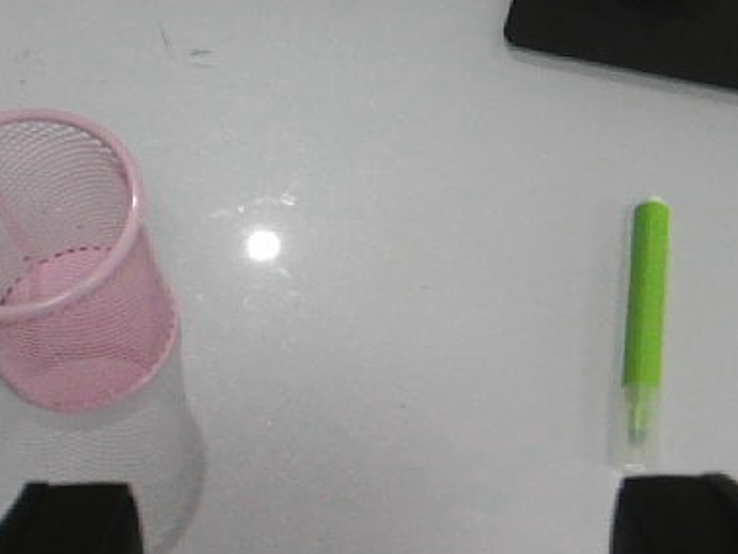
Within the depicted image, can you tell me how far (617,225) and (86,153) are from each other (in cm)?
24.3

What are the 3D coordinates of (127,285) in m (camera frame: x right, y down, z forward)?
(-0.088, 0.003, 0.351)

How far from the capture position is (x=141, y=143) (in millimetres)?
479

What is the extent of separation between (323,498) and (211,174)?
171 millimetres

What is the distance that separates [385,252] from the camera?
449mm

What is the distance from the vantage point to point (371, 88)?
1.629 ft

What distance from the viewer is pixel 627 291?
0.439 meters

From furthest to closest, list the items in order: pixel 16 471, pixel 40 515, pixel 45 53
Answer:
pixel 45 53, pixel 16 471, pixel 40 515

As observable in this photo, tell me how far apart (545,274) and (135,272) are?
190mm

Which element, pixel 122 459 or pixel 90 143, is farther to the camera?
pixel 122 459

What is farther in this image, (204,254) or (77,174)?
(204,254)

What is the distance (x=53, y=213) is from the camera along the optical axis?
40.0 centimetres

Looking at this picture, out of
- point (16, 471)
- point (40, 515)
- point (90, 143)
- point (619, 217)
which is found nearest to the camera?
point (40, 515)

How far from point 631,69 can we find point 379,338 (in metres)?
0.200

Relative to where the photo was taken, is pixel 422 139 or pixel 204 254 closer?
pixel 204 254

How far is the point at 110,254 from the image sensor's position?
1.082 feet

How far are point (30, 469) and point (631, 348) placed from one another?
258 mm

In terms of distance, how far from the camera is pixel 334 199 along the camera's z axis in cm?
46.3

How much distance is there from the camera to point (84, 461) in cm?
40.0

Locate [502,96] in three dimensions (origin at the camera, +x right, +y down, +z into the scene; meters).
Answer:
(0.068, -0.092, 0.494)

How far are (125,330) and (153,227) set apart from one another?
0.094 m

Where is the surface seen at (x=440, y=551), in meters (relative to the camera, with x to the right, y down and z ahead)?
(0.028, 0.109, 0.382)

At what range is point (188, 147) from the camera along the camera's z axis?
47.8 centimetres
